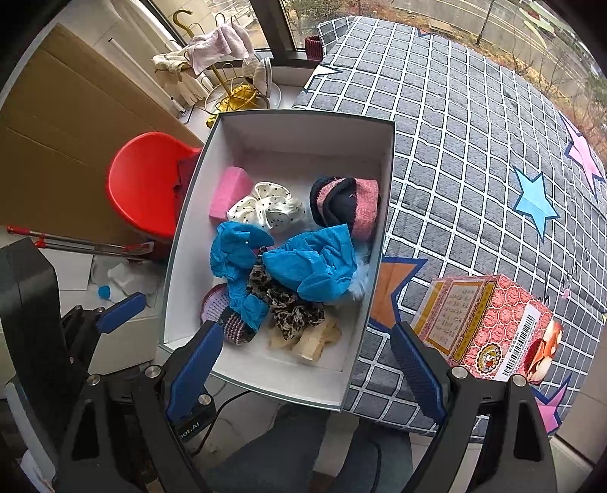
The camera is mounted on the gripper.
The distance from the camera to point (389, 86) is 29.2 cm.
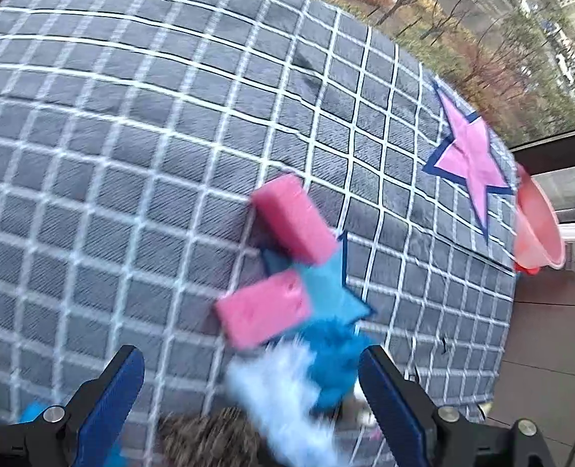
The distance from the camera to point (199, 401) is 21.8 cm.
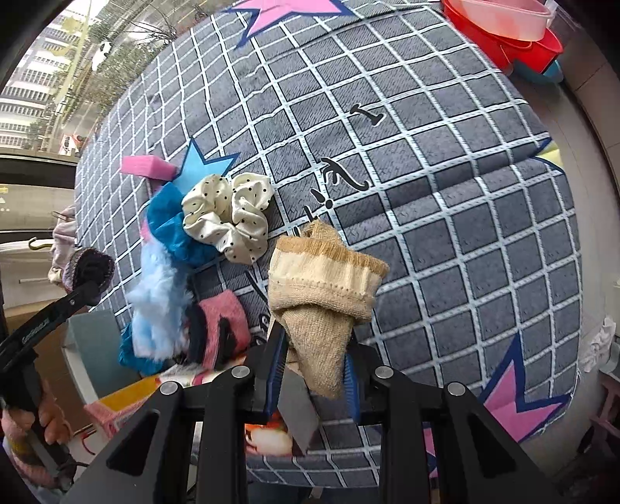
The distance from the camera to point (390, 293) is 18.3 cm.
